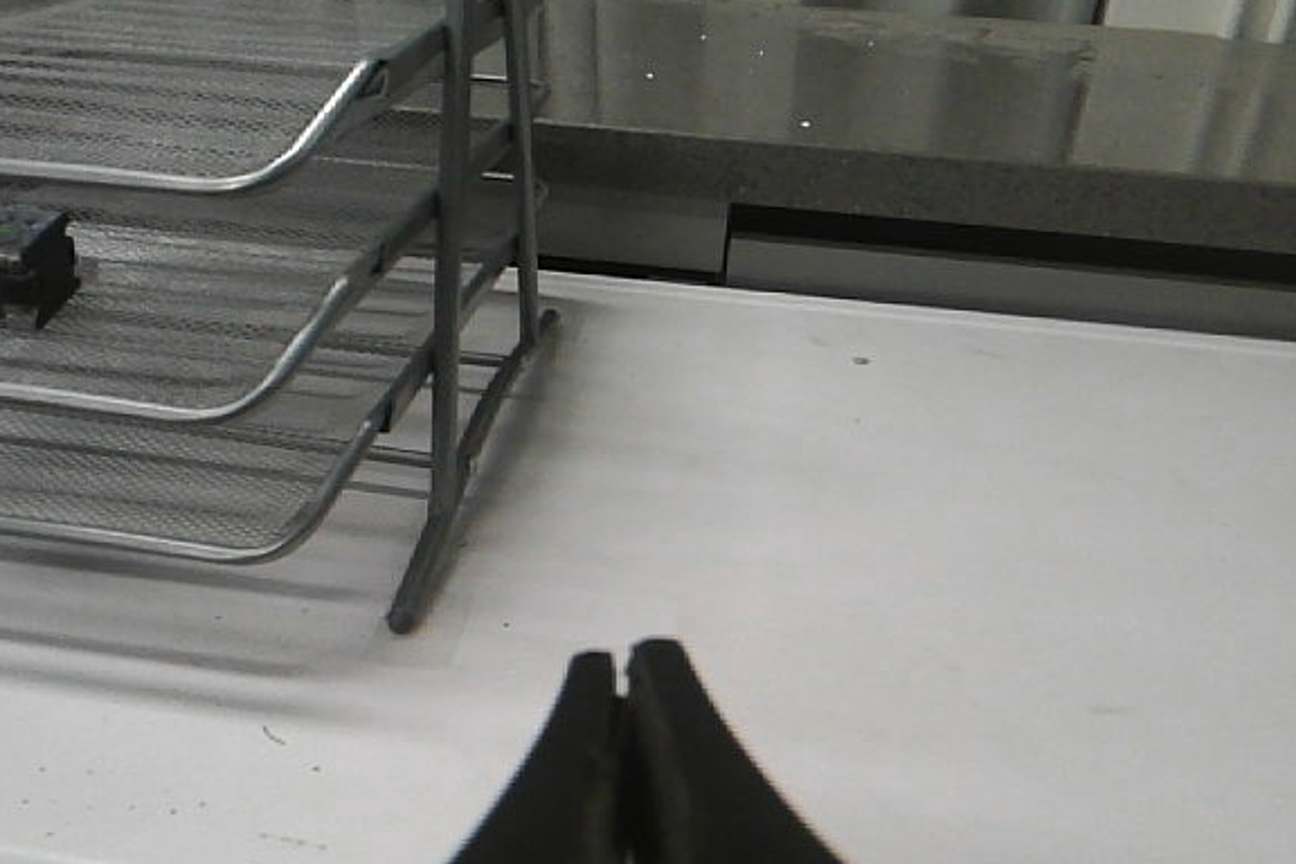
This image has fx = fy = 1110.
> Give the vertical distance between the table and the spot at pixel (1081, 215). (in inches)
2.7
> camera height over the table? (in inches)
10.2
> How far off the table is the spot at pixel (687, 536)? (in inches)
0.0
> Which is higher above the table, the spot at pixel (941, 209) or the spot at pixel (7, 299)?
spot at pixel (7, 299)
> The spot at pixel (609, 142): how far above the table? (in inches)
3.3
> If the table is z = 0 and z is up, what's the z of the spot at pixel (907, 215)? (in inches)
2.3
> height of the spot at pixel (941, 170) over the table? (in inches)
3.4
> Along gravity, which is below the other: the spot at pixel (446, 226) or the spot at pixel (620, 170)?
spot at pixel (620, 170)
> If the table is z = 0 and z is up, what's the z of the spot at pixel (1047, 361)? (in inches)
0.0
